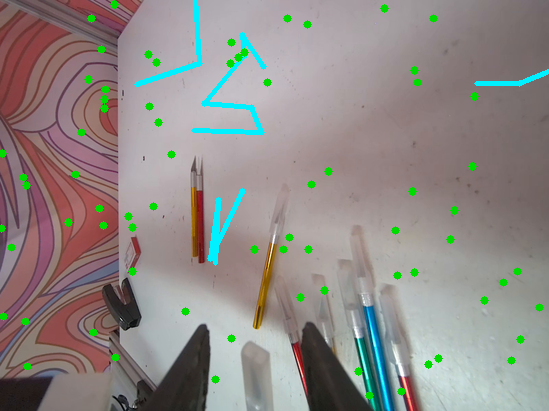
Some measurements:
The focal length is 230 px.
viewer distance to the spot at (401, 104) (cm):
17
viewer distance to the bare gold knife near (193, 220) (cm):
33
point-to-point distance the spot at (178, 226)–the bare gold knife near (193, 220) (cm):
5
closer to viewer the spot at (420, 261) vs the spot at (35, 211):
spot at (420, 261)
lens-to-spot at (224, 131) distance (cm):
29
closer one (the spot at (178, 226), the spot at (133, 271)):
spot at (178, 226)
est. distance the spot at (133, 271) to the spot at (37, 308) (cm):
23
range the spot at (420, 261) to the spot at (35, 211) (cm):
70
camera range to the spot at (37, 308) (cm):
47
